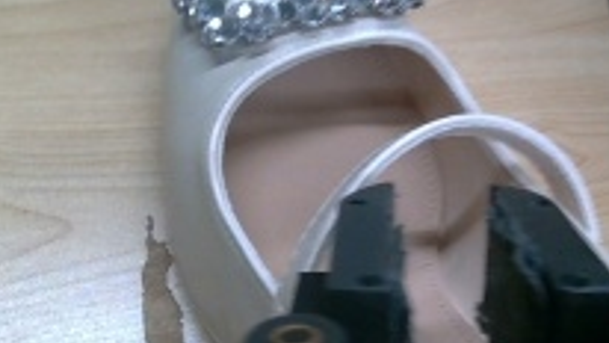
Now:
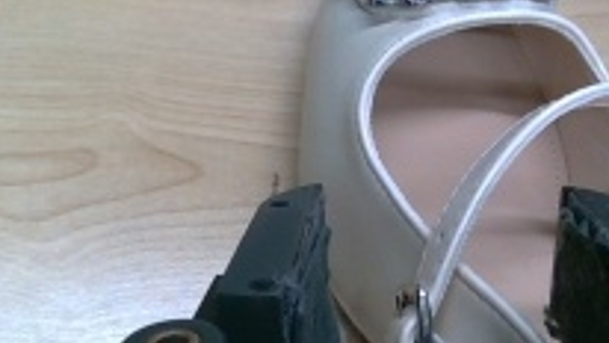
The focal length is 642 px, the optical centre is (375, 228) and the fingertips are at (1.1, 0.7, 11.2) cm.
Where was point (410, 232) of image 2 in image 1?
[253, 280]
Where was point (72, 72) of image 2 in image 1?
out of view
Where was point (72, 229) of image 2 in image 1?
out of view
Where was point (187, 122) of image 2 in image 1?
[49, 176]
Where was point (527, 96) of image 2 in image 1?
[397, 103]
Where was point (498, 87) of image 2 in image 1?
[366, 97]
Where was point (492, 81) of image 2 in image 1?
[359, 91]
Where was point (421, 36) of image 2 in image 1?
[265, 74]
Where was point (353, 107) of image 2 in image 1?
[203, 155]
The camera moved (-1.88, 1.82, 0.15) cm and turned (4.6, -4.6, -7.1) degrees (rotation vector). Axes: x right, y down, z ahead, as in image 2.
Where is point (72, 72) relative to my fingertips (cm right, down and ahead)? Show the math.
Same point in image 1: out of view, so can't triangulate
Depth ≈ 16.5 cm
Right of the camera = (x − centre x) × depth ÷ focal length = (72 − 375) × 16.5 ÷ 642 = -7.8 cm
Down from the camera = (y − centre y) × depth ÷ focal length = (72 − 228) × 16.5 ÷ 642 = -4.0 cm
Offset = (right, down, depth) − fingertips = (-7.8, -4.0, 16.5) − (1.1, 0.7, 11.2) = (-8.9, -4.7, 5.3) cm
Is that point where the fingertips would close? no
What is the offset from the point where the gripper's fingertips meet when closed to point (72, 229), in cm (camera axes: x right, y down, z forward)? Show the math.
Same point in image 1: out of view, so can't triangulate
Depth ≈ 15.0 cm
Right of the camera = (x − centre x) × depth ÷ focal length = (72 − 375) × 15.0 ÷ 642 = -7.1 cm
Down from the camera = (y − centre y) × depth ÷ focal length = (229 − 228) × 15.0 ÷ 642 = 0.0 cm
Offset = (right, down, depth) − fingertips = (-7.1, 0.0, 15.0) − (1.1, 0.7, 11.2) = (-8.2, -0.7, 3.8) cm
Is that point where the fingertips would close? no
